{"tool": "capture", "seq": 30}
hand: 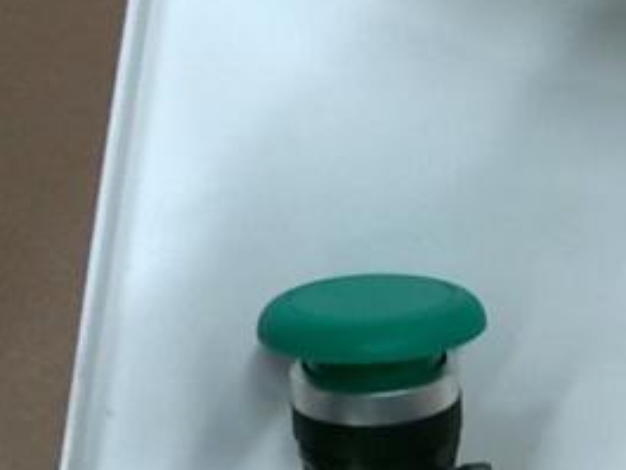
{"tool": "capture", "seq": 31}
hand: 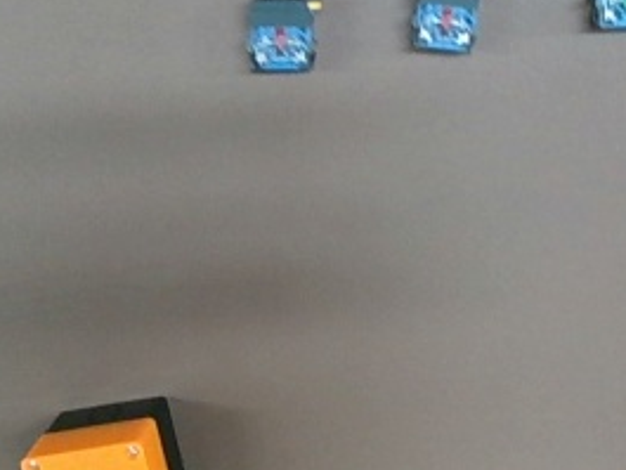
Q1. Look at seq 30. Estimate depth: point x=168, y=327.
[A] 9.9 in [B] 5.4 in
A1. [A]

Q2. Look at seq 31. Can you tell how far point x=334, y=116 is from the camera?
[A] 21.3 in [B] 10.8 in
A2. [A]

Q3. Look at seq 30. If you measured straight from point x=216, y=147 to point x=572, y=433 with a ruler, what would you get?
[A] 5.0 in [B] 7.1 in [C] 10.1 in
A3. [A]

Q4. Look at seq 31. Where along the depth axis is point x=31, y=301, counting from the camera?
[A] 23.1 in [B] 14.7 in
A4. [A]

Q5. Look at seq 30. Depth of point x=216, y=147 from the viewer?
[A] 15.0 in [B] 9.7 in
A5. [B]

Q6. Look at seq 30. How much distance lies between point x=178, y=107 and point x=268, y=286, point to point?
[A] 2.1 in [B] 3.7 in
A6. [A]

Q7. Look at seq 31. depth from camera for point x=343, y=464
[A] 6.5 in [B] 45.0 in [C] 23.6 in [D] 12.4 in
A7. [C]

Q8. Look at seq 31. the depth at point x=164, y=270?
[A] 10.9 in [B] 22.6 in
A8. [B]

